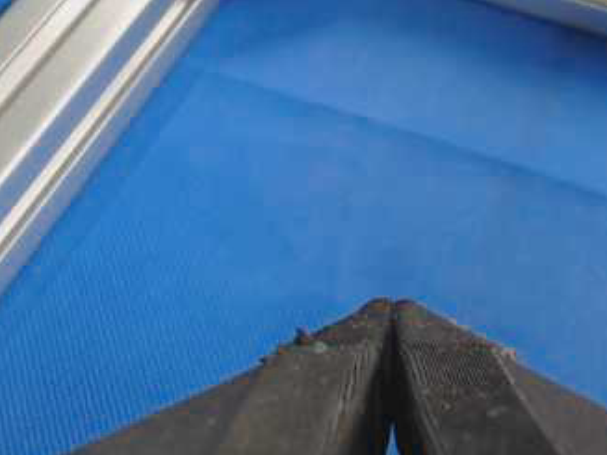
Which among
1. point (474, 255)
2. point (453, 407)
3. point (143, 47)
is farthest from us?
point (143, 47)

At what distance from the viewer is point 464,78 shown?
321 millimetres

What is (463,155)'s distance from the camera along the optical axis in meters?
0.302

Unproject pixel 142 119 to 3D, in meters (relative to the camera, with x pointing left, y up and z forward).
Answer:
(0.042, 0.028, 0.310)

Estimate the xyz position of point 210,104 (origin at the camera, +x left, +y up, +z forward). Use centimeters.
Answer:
(2.4, 3.2, 31.3)

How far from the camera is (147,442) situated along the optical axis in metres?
0.088

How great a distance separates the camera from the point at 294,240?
283mm

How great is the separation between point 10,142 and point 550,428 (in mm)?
208

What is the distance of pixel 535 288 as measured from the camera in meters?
0.273

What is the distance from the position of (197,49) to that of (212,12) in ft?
0.052

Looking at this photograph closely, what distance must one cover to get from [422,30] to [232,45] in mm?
53

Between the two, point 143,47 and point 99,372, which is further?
point 143,47

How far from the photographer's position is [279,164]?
299 millimetres

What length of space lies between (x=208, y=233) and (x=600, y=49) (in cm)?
12.6

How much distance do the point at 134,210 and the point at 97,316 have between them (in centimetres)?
3.2

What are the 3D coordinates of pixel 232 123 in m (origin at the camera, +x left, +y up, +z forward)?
(0.018, 0.027, 0.309)

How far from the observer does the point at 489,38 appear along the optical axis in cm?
33.2

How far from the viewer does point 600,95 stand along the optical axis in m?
0.317

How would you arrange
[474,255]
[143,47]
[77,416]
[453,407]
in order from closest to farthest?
[453,407], [77,416], [474,255], [143,47]

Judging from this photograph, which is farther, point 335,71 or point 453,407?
point 335,71

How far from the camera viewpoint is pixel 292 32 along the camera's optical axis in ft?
1.093

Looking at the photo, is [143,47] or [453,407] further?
[143,47]
